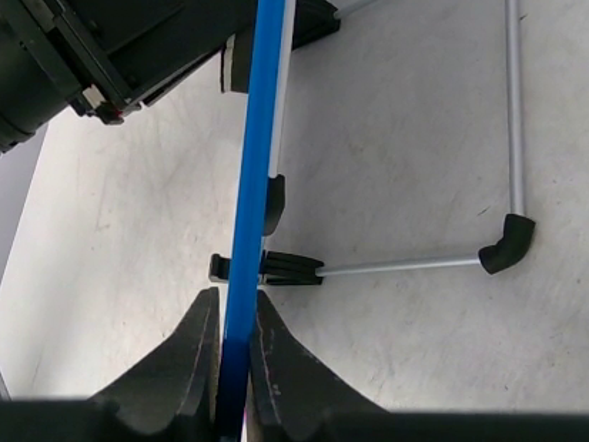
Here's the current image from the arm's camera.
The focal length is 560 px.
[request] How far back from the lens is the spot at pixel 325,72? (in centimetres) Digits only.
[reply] 33
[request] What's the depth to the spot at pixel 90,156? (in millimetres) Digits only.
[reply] 569
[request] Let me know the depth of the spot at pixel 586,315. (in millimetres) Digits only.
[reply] 205
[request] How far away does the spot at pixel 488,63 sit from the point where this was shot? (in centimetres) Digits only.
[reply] 26
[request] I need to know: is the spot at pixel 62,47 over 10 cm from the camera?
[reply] Yep.
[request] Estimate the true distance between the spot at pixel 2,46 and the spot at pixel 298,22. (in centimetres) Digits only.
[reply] 16
